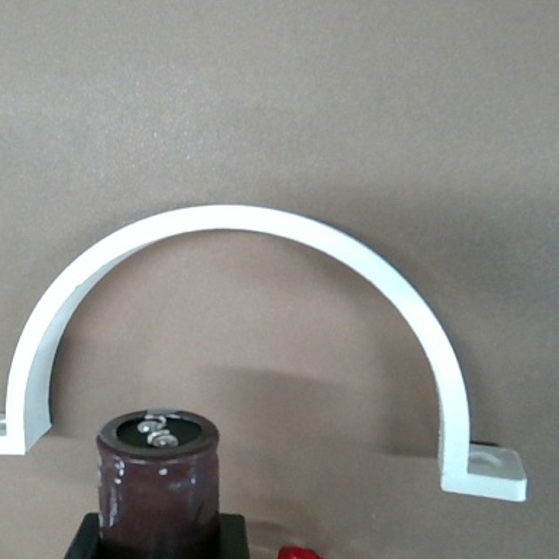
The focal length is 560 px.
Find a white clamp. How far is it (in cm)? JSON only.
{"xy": [235, 217], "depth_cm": 17.6}
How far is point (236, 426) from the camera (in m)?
0.216
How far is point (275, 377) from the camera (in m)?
0.207
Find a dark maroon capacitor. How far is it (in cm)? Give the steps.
Pixel: (155, 478)
Edges: (105, 543), (218, 541)
Size in pixels = sqrt((218 - 105)^2 + (543 - 541)^2) = 113 px
Physical size ≈ 2.8 cm
Depth = focal length * physical size / size in pixels = 560 * 2.8 / 113 = 13.9 cm
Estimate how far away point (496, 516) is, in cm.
20.5
